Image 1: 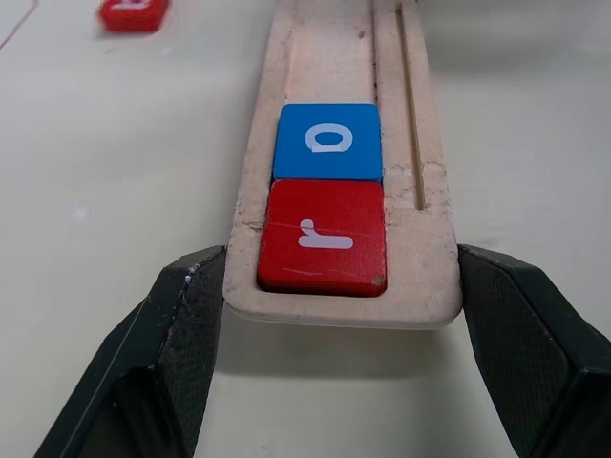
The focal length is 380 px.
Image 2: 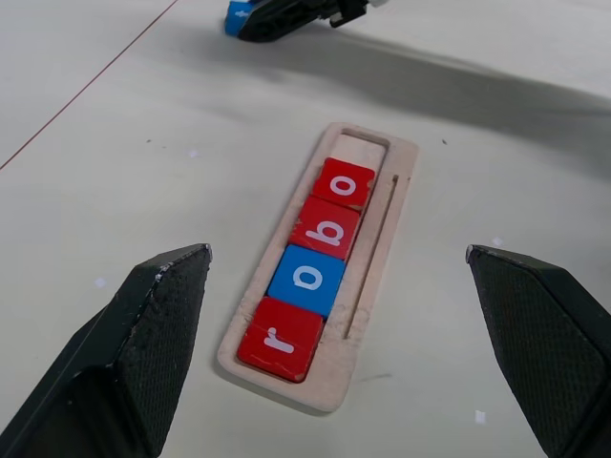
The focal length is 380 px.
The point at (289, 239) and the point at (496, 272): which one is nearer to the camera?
The point at (496, 272)
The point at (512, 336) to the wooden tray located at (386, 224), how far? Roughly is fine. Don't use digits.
Thirteen centimetres
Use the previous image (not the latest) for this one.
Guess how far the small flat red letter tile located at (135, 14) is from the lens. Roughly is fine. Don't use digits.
Eighteen centimetres
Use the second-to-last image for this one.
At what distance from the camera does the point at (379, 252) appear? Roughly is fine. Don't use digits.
Nine centimetres
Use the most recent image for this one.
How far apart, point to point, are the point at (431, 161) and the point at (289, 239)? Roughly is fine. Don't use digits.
Eleven centimetres
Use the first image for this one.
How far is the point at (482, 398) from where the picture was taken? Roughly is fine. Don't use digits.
Nine centimetres
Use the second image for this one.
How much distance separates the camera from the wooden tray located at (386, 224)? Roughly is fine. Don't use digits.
Twenty-one centimetres
